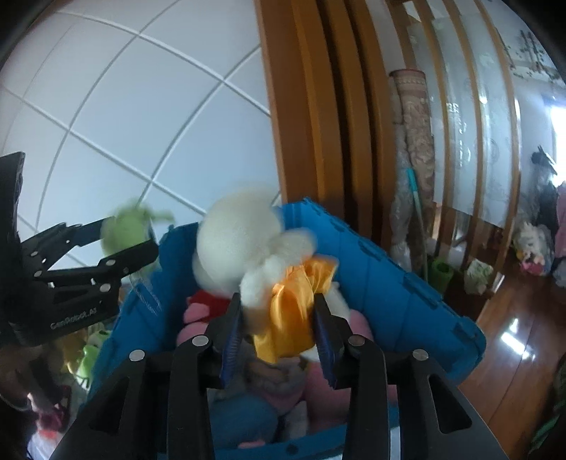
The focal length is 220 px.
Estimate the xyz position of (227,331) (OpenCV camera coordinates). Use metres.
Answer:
(-0.021, 0.038, 0.085)

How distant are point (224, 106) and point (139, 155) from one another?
13.11 inches

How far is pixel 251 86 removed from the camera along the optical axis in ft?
2.054

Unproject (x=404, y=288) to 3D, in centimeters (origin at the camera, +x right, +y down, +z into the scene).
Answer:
(16.3, 6.1, 24.5)

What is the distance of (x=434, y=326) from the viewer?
0.617 ft

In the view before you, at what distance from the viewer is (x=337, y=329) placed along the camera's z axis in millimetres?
86

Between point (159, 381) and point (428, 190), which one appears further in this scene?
point (428, 190)

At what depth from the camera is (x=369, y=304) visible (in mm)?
331

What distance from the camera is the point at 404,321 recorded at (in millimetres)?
243

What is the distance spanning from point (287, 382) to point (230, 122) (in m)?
0.738

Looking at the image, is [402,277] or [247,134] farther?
[247,134]

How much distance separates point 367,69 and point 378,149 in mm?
333

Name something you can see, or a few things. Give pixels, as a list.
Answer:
- white plush [247,244]

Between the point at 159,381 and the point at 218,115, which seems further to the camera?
the point at 218,115

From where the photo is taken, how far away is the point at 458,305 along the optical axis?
81.8 centimetres

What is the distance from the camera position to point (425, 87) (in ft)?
2.141

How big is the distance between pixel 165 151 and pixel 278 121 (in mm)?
381

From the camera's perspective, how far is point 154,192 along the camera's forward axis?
0.646m
